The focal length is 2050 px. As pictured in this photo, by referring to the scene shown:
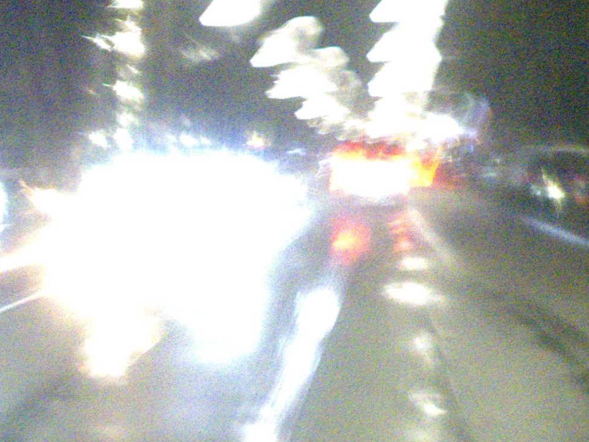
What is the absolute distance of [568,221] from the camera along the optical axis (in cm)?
4964

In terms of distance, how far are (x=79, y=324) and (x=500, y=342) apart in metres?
3.69

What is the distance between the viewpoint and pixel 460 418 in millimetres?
11337

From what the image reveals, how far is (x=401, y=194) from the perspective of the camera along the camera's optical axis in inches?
2272

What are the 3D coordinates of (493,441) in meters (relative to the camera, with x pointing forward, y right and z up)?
(10.54, 1.02, -1.12)

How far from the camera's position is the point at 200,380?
13.0 meters

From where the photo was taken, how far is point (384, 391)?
494 inches

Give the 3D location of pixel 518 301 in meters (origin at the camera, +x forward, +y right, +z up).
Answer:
(19.59, 2.15, -0.77)

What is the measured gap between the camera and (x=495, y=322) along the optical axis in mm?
17430

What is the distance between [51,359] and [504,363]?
10.4 ft

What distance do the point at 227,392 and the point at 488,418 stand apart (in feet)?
5.77

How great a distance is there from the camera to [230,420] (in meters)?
11.3

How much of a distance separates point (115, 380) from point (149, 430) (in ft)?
8.19

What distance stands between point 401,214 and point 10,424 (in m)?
46.8

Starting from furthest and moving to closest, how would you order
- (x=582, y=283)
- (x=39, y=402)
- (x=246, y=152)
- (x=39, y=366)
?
(x=246, y=152) > (x=582, y=283) > (x=39, y=366) > (x=39, y=402)

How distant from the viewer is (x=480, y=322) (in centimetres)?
1750

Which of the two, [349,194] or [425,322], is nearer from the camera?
[425,322]

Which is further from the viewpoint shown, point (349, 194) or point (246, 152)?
point (246, 152)

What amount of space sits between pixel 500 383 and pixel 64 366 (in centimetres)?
304

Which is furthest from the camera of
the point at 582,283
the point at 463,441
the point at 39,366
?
the point at 582,283

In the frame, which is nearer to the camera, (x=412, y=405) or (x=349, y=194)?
(x=412, y=405)

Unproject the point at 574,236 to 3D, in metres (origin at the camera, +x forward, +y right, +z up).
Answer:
(49.43, 6.77, -0.37)

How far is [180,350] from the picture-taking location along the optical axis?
15.1 metres
